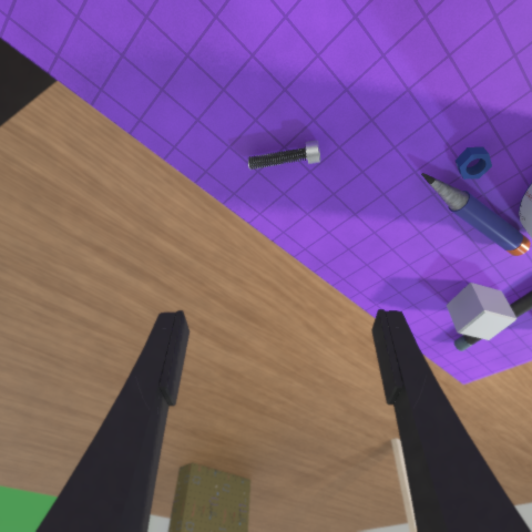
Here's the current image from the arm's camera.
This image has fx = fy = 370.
Depth-wise, along the approach, point [391, 212] lies in front of the fingers by 124mm.
Along where the gripper points, the separation between its tips and the marker @ [480, 217] is 109mm.
Compared with the jaws, the marker @ [521, 306] is off to the right.
Compared with the fingertips, the bolt @ [286, 156] sits off to the side by 4mm to the right.
Measured sideways from the fingers, the position of the nut @ [478, 166] is 118mm to the right.
The distance from the fingertips to the cube @ [480, 311] is 215mm.
